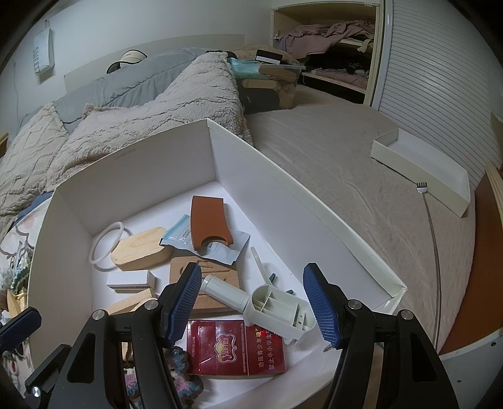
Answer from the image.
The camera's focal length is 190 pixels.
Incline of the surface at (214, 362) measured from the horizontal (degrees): 3
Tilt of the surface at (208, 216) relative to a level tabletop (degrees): 14
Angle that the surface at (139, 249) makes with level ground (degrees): 3
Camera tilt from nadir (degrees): 45
